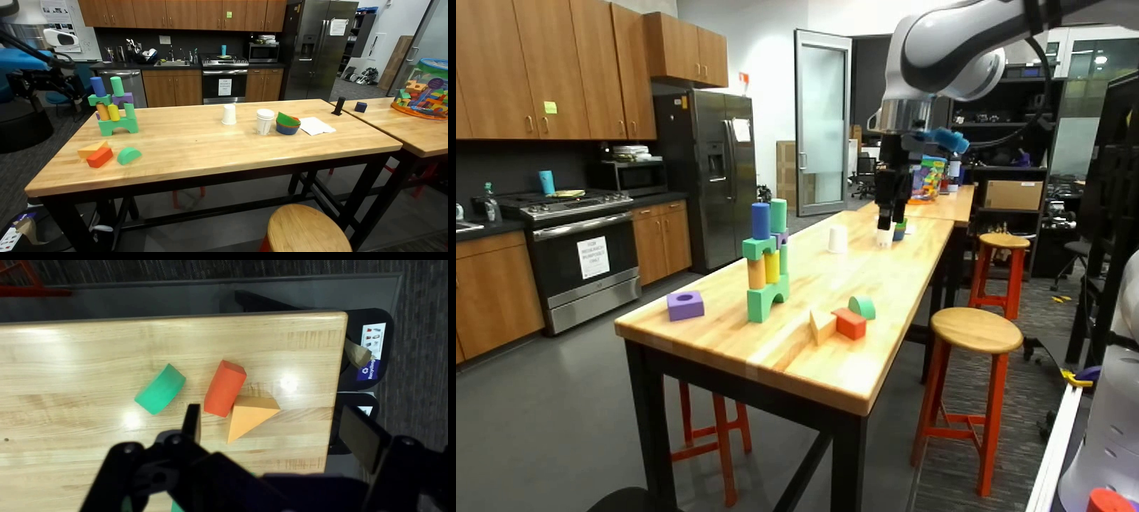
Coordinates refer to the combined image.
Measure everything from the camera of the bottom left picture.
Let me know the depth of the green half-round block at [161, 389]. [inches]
Estimated at 14.2 inches.
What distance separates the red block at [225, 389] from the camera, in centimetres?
36.5 centimetres or so.
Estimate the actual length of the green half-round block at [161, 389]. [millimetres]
Approximately 75 millimetres.
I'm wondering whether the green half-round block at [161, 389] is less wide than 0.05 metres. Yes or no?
Yes.
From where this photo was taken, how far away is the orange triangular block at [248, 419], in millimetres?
It's 391 millimetres away.
